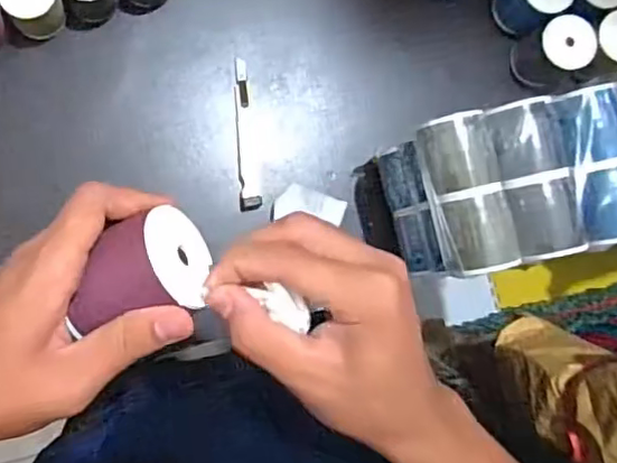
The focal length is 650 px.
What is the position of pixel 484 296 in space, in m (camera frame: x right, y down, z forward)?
(0.372, 0.138, 1.486)

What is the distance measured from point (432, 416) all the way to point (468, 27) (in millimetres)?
517

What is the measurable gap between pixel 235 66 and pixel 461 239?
0.296 m

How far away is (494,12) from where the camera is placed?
72.5 centimetres

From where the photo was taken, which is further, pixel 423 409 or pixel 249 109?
pixel 249 109

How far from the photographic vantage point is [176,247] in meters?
0.317

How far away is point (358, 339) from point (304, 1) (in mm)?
479

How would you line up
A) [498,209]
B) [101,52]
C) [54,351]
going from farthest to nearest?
[101,52]
[498,209]
[54,351]

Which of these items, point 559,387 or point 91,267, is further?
point 559,387

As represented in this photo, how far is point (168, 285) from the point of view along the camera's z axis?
30.1 centimetres

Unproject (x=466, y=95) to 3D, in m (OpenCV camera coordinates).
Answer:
(0.170, -0.151, 0.739)

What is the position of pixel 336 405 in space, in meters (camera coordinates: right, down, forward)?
(0.012, 0.082, 0.318)

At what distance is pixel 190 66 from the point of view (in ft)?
2.210

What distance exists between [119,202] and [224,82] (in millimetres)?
390

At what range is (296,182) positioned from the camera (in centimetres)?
68.2

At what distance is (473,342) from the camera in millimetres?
1279

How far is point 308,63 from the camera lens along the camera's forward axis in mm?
692

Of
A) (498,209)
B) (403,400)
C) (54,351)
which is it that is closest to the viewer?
(54,351)

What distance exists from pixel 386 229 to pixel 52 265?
46.4 centimetres

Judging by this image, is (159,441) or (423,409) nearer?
(423,409)

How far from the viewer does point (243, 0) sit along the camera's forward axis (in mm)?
671

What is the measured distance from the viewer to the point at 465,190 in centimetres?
54.7

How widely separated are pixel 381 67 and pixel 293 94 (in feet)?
0.332
